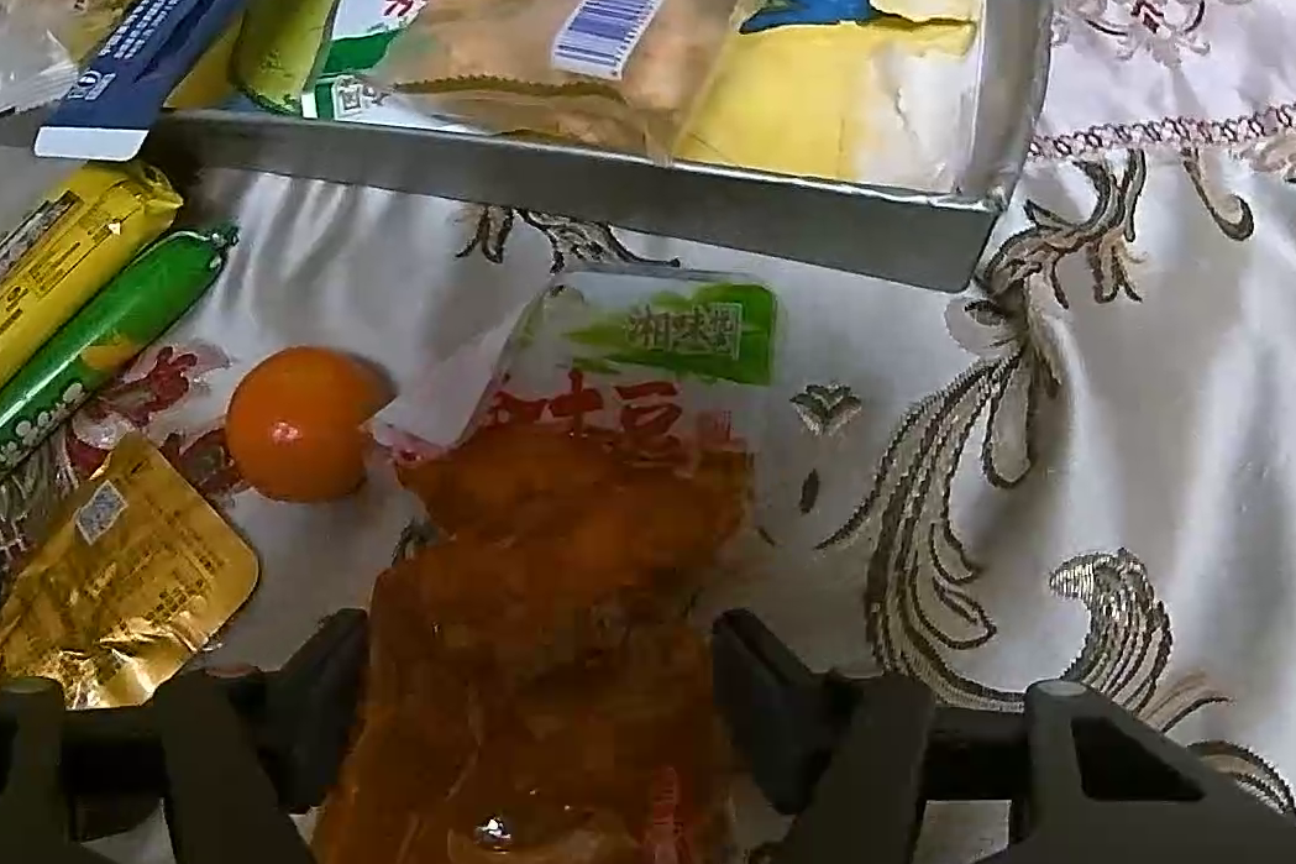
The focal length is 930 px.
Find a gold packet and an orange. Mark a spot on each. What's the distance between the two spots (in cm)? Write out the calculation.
Gold packet: at (140, 571), depth ≈ 18.6 cm
Orange: at (298, 414), depth ≈ 18.5 cm
Offset across the image ≈ 5.1 cm
Depth offset = 18.6 - 18.5 = 0.1 cm
Total distance = sqrt(offset across the image^2 + depth offset^2) = sqrt(5.1^2 + 0.1^2) = 5.1 cm
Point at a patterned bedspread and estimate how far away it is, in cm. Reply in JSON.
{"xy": [1203, 459], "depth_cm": 14.7}
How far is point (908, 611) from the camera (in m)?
0.159
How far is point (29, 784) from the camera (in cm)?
6.6
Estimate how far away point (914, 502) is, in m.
0.167
